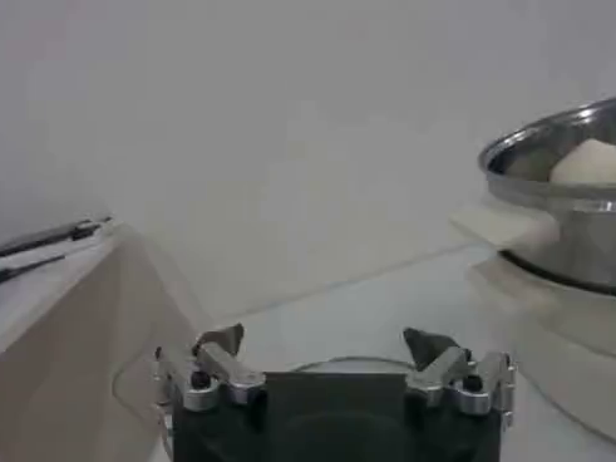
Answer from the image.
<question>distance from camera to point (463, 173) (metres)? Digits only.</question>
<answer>0.667</answer>
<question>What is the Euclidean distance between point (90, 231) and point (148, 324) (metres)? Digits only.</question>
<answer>0.205</answer>
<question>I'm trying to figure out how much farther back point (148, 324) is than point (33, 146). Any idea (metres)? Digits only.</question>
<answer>0.101</answer>
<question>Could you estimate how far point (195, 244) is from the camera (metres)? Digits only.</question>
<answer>0.680</answer>
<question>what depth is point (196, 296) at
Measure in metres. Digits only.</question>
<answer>0.710</answer>
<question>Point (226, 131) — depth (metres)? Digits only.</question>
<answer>0.627</answer>
